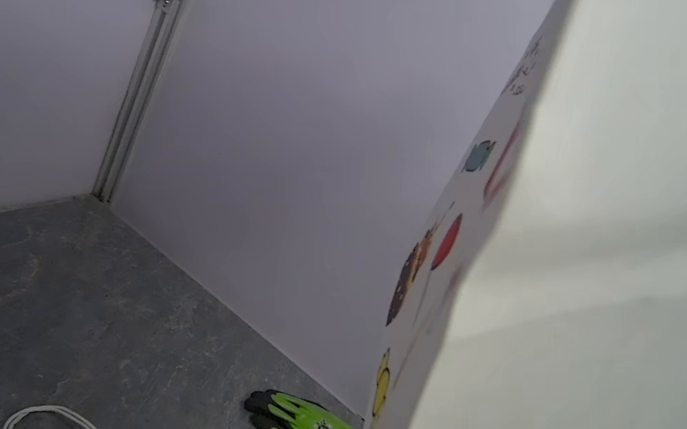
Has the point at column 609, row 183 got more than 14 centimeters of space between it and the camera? nope
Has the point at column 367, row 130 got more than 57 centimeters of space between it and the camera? yep
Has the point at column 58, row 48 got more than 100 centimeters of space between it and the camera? nope
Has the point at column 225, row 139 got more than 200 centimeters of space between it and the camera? nope
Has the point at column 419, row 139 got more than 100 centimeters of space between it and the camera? nope
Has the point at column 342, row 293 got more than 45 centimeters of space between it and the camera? yep
